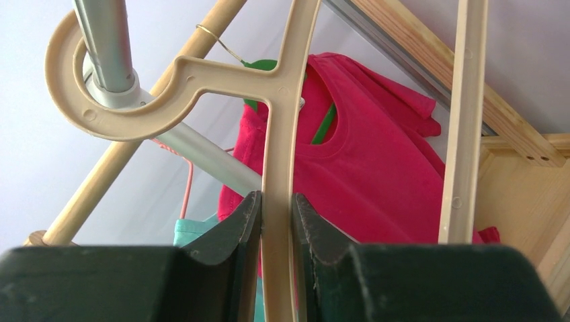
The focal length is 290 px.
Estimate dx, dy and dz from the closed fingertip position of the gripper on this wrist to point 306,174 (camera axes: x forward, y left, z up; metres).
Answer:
(0.181, -0.031, 0.007)

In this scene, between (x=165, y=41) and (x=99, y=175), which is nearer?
(x=99, y=175)

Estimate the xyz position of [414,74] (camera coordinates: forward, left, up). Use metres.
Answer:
(0.545, -0.251, 0.171)

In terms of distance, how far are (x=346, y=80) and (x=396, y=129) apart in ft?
0.36

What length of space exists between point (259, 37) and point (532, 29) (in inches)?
15.12

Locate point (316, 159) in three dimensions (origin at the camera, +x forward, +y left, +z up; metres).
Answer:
(0.348, -0.041, 0.006)

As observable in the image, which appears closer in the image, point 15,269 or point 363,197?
point 15,269

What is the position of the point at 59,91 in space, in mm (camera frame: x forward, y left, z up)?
(140, 108, 36)

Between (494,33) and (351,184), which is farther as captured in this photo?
(494,33)

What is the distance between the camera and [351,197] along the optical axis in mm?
348

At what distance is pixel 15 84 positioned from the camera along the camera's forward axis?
0.42 m

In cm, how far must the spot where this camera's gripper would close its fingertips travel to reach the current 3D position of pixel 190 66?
8.2

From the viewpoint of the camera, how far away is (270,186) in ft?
0.47

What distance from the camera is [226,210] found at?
26.8 cm

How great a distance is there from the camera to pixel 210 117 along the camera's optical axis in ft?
1.59

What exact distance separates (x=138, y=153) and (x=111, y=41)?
0.36m

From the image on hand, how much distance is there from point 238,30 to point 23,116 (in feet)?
1.16

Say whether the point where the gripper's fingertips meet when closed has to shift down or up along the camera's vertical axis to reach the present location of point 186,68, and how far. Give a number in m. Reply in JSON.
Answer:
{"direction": "up", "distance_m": 0.068}

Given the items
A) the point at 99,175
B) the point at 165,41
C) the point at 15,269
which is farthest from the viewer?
the point at 165,41

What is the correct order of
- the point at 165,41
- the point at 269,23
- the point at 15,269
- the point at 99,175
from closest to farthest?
the point at 15,269, the point at 99,175, the point at 165,41, the point at 269,23

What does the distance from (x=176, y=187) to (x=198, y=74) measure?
1.211ft

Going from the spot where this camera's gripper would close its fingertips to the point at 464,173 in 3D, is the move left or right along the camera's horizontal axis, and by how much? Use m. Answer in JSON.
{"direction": "right", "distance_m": 0.102}

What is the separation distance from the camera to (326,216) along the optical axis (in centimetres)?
32.8

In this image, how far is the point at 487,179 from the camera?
0.56 meters

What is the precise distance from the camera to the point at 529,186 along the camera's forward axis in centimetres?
48.3

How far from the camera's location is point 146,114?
0.15 meters

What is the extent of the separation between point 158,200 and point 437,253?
0.50 m
